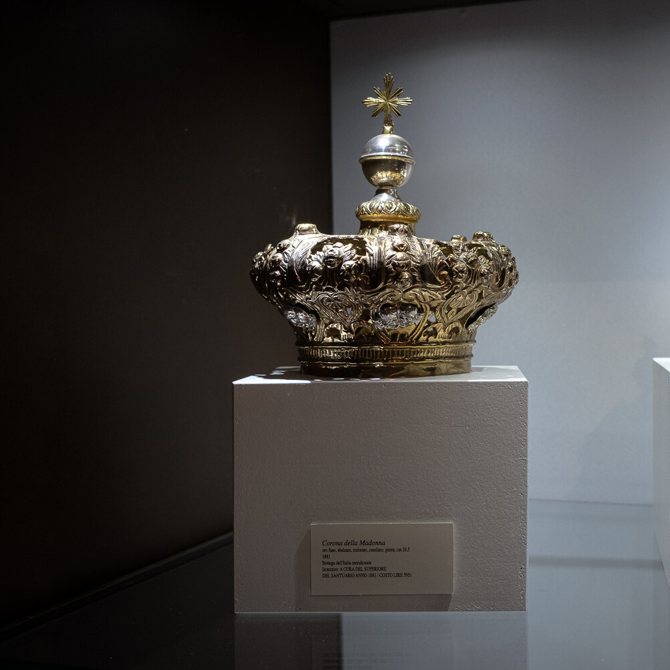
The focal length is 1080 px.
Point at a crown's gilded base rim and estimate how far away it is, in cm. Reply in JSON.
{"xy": [386, 360], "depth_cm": 86.2}
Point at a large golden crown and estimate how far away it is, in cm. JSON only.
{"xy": [386, 279], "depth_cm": 83.5}
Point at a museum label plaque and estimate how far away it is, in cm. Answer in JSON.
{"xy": [380, 559], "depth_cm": 83.1}
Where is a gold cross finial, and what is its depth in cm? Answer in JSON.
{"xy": [386, 102], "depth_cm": 95.4}
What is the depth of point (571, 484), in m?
1.25
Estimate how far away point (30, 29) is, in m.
0.87
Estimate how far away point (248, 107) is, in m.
1.16
